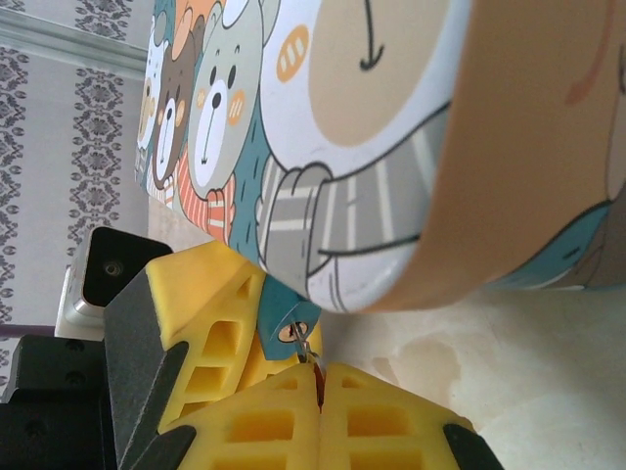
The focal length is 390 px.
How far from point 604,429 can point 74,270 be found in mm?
196

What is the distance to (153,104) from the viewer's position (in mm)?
142

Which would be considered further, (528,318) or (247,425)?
(528,318)

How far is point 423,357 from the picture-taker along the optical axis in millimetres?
129

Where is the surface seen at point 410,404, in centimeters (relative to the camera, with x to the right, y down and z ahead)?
(1.8, 3.0, 7.0)

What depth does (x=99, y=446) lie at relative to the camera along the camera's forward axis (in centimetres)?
11.9

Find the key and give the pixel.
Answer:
[308,350]

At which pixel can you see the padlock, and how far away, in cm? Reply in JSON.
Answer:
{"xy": [290, 321], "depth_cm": 10.8}

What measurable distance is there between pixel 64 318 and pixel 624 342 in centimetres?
19.6

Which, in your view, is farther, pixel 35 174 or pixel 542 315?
pixel 35 174

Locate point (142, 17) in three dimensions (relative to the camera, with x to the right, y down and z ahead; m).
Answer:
(-0.263, -0.341, 0.585)

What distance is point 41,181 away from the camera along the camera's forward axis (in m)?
0.578

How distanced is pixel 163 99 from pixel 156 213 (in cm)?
42.7

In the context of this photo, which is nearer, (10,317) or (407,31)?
(407,31)

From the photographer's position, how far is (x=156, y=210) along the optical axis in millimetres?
532

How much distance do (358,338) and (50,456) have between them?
10.8 centimetres

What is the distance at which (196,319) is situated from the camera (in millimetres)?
99

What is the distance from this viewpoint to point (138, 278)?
0.121 metres

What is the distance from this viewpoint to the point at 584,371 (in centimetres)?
8.9
